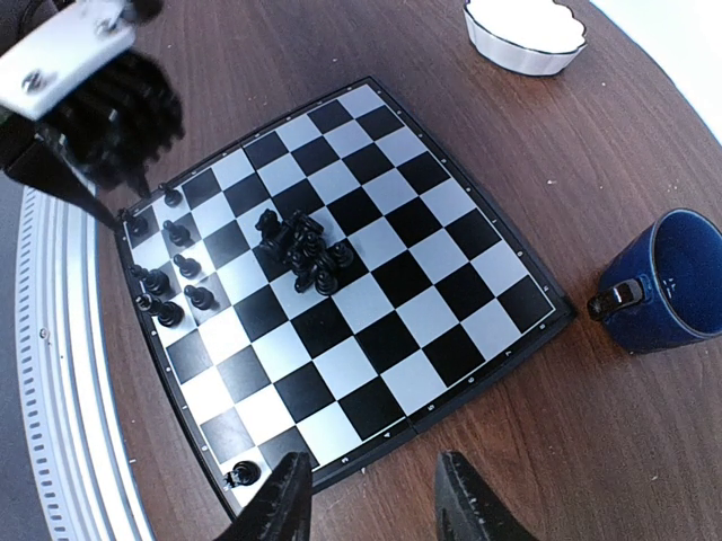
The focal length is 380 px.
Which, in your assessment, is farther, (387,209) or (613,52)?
(613,52)

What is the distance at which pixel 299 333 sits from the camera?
0.830ft

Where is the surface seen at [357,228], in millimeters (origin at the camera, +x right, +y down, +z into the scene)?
(-7, -28, 278)

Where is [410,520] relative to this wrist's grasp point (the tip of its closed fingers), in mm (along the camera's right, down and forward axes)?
(28, 117, 128)

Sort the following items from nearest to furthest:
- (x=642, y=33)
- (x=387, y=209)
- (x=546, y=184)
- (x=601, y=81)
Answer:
(x=387, y=209), (x=546, y=184), (x=601, y=81), (x=642, y=33)

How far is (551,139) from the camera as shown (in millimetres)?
319

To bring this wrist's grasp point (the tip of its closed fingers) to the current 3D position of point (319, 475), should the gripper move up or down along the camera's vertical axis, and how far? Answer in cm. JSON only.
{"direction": "down", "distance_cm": 7.9}

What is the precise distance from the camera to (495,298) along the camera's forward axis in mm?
254

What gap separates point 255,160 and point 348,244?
0.113 metres

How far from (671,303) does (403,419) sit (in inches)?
9.14

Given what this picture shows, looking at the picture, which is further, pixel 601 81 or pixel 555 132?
pixel 601 81

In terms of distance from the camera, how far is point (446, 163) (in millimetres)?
293

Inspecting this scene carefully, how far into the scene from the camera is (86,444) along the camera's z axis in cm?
24.2

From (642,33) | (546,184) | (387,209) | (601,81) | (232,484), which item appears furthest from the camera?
(642,33)

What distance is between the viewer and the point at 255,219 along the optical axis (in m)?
0.285

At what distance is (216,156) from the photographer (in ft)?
1.021

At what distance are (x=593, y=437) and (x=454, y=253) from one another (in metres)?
0.176

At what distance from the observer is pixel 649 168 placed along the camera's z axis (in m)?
0.305

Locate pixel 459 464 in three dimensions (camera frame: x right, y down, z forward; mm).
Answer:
(22, 48, 82)

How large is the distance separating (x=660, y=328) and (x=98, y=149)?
28.2 centimetres

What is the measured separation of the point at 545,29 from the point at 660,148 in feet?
0.621

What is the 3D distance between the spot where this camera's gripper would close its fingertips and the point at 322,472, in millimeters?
153

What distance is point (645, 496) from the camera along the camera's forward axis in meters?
0.207

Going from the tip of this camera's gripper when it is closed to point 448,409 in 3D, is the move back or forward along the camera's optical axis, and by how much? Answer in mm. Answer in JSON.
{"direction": "forward", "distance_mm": 140}

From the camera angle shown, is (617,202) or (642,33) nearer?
(617,202)

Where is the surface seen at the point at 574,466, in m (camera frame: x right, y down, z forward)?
(0.150, 0.144, 0.223)

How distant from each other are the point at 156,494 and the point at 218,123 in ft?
1.116
